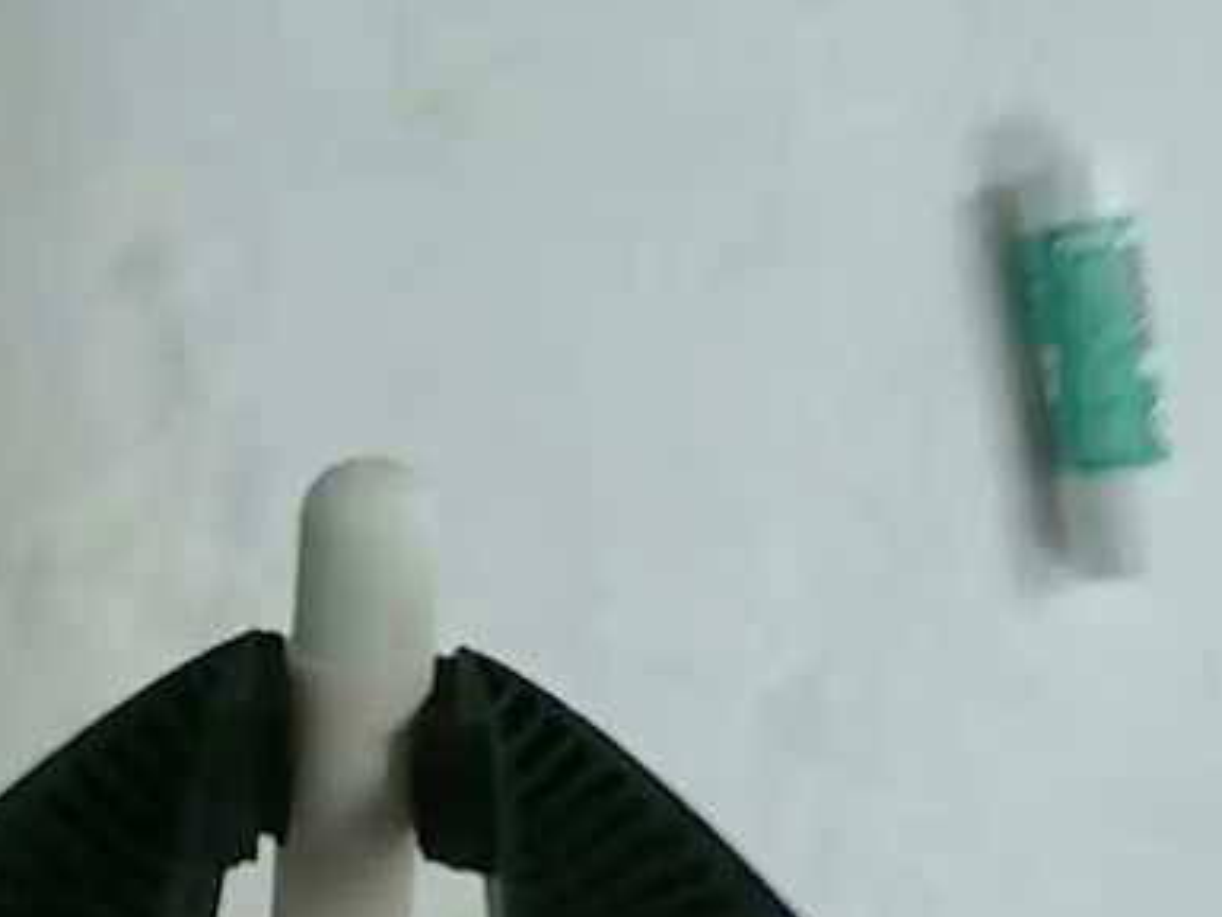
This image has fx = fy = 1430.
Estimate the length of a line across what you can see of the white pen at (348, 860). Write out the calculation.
Physical size: about 1.3 cm
Edge pixels: (280, 856), (411, 865)
Size in the image = sqrt((411 - 280)^2 + (865 - 856)^2) = 131 px
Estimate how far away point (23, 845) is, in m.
0.106
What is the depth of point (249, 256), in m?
0.266
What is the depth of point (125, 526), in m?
0.267
